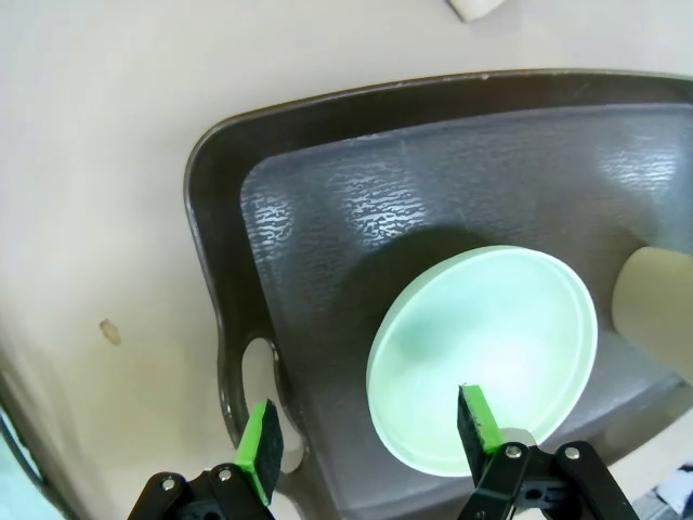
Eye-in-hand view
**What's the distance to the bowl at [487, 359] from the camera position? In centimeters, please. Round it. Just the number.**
17

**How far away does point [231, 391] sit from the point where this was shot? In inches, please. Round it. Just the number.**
8

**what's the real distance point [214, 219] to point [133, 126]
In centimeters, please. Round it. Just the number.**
6

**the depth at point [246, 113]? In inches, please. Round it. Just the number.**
6

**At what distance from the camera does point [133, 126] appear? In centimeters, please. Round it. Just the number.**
16

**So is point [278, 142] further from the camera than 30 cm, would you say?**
no

